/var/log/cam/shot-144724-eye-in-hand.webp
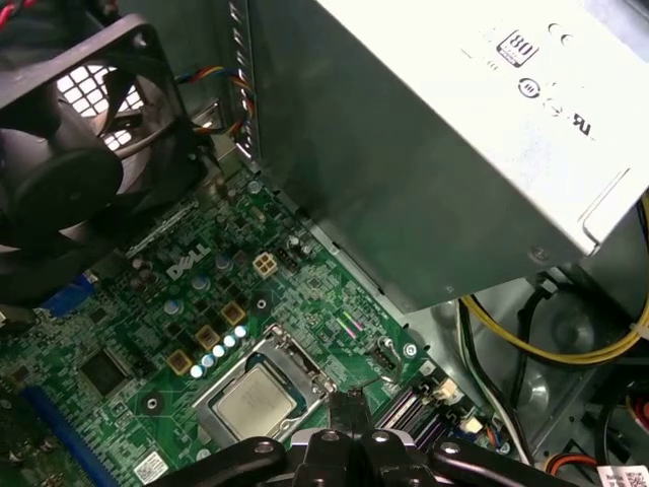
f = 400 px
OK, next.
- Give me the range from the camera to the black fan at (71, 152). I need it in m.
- Approximately 0.122 m.
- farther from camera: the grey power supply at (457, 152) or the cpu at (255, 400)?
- The cpu.
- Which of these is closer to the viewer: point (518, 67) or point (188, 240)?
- Point (518, 67).
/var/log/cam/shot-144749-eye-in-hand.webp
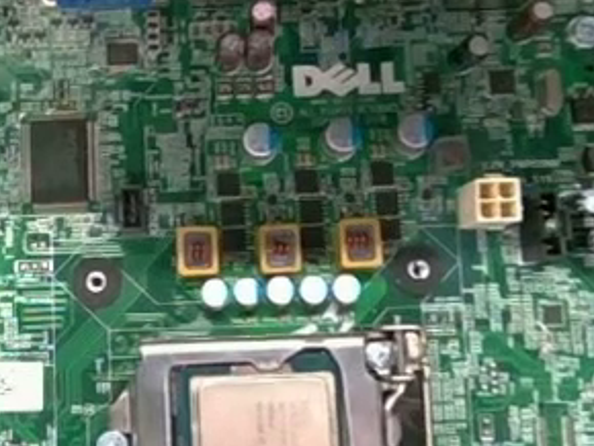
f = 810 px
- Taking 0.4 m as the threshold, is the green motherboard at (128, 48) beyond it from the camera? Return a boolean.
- False
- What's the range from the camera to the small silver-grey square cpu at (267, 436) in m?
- Approximately 0.181 m.
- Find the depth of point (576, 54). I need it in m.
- Approximately 0.209 m.
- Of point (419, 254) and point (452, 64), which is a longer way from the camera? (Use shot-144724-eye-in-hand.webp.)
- Point (419, 254).
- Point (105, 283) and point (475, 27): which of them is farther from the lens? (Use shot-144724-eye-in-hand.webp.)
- Point (105, 283).
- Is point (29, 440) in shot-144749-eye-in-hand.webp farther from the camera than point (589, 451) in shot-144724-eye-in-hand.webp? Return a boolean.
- False
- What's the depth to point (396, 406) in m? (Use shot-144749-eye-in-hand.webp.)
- Approximately 0.190 m.
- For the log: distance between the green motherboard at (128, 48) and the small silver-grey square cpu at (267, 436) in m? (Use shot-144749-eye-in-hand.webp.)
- Approximately 0.097 m.
